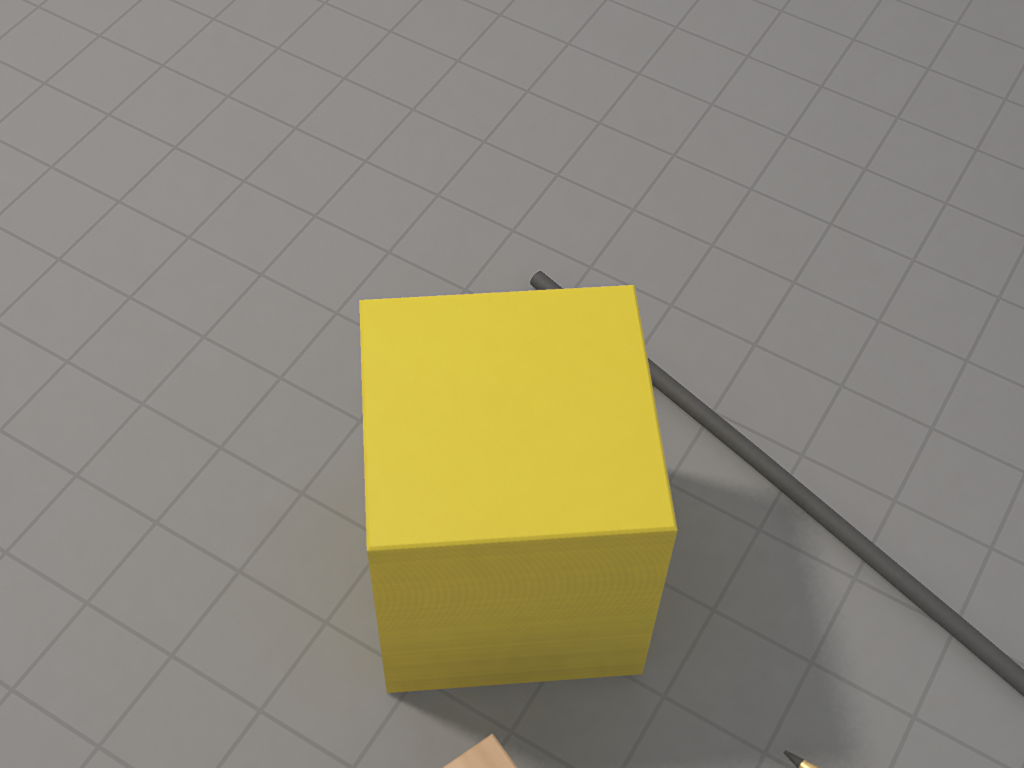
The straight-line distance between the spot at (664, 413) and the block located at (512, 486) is 0.098 m.
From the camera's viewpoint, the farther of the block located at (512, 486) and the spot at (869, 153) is the spot at (869, 153).
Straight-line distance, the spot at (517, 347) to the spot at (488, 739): 0.076 m.
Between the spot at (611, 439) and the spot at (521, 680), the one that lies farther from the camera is the spot at (521, 680).
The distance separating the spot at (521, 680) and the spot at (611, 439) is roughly 0.070 m.
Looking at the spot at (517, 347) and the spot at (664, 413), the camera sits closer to the spot at (517, 347).
